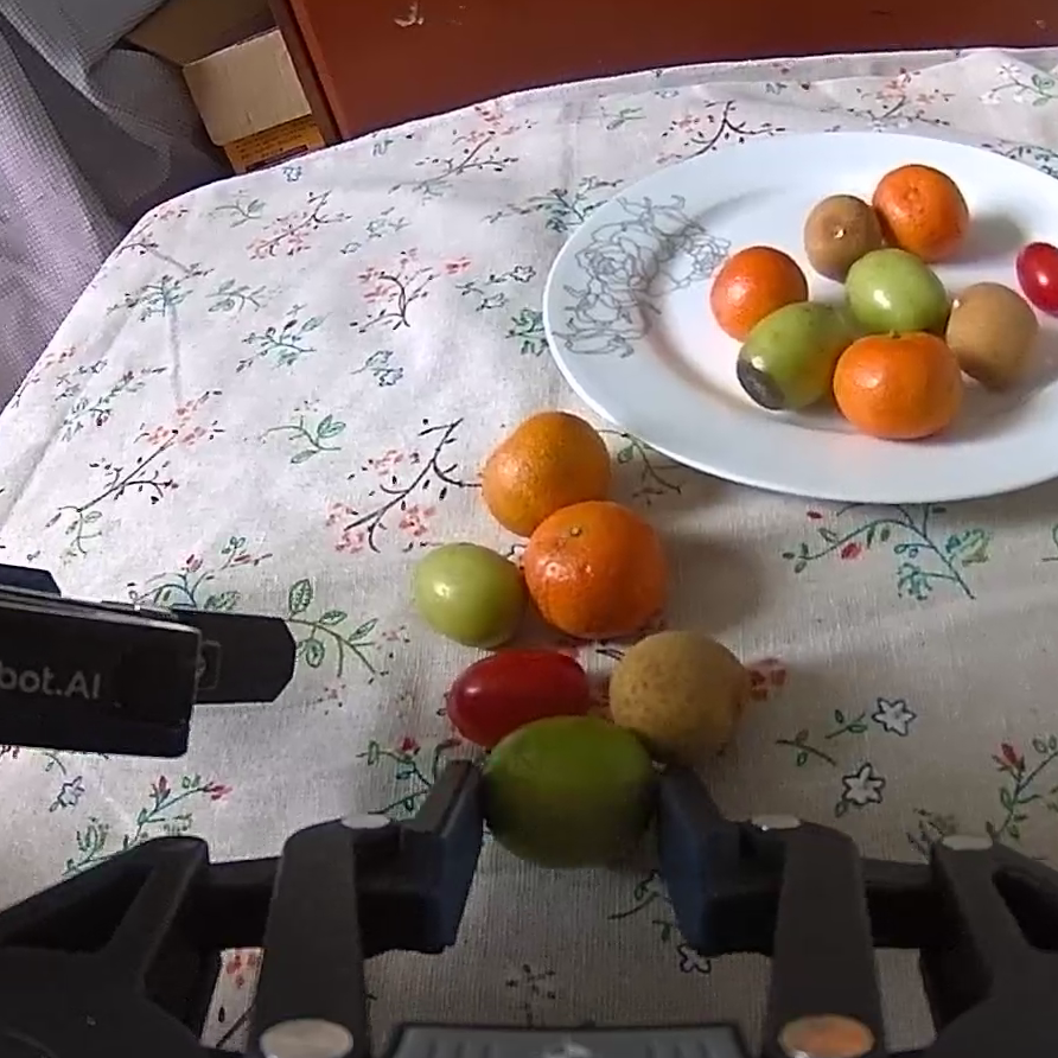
Question: In this frame rotated by 180 degrees, is the cherry tomato at (1046, 278) to the left or right of the yellow-brown fruit at (679, 694)?
Answer: left

Question: To carry something from the cherry tomato at (1046, 278) over to the small green fruit at (467, 594), which direction in the camera image does the arm travel, right or left?
Answer: left

Question: The red tomato at (518, 694) is not as close as the yellow-brown fruit at (679, 694) to which side edge of the photo, left or right?
Answer: right

